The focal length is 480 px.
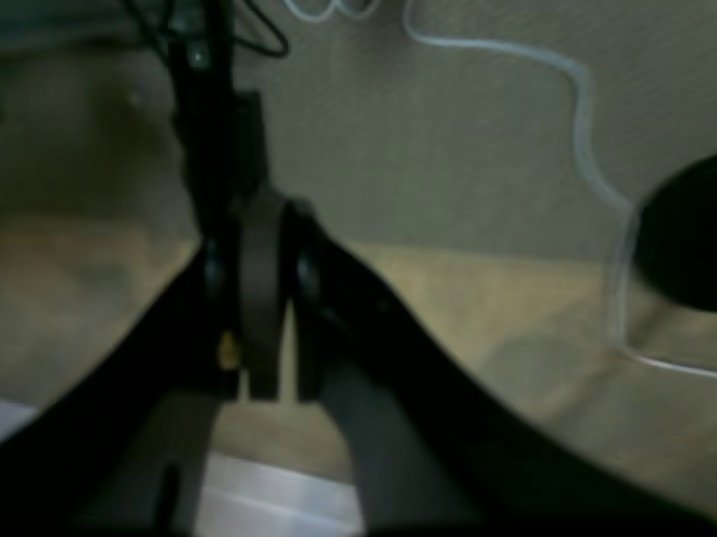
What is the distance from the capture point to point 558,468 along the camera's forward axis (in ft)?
0.186

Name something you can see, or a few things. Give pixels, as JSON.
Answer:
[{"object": "white cable", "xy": [582, 105]}]

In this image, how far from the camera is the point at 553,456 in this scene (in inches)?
2.30

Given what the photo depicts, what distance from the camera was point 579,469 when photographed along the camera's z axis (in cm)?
5.7

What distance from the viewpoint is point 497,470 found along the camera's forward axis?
0.055 metres

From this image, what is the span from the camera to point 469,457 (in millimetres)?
57
